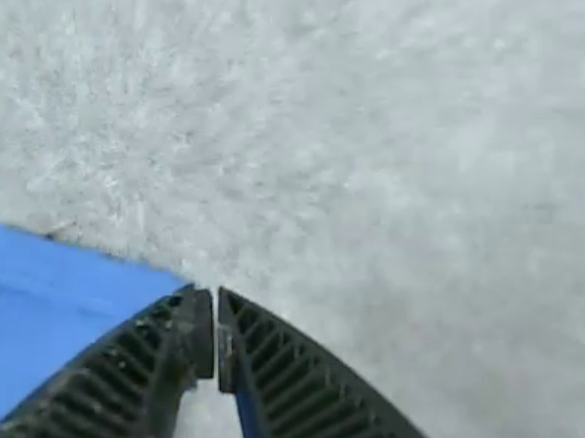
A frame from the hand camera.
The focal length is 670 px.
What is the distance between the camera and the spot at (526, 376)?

Relative to the camera, the spot at (526, 376) sits at a depth of 10.2 inches.

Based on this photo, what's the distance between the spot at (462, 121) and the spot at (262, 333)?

The segment joining the spot at (462, 121) and the spot at (262, 333) has a length of 5.7 inches.

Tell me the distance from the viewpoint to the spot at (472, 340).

As far as I can tell, the spot at (472, 340) is 9.9 inches from the camera.

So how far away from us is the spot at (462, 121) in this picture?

The depth of the spot at (462, 121) is 9.5 inches.

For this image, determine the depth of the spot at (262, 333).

In camera coordinates, the spot at (262, 333) has a depth of 4.8 inches.

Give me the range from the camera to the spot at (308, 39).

The distance between the lens and the spot at (308, 39) is 8.8 inches.

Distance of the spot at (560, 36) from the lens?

Measured from the camera, the spot at (560, 36) is 9.7 inches away.

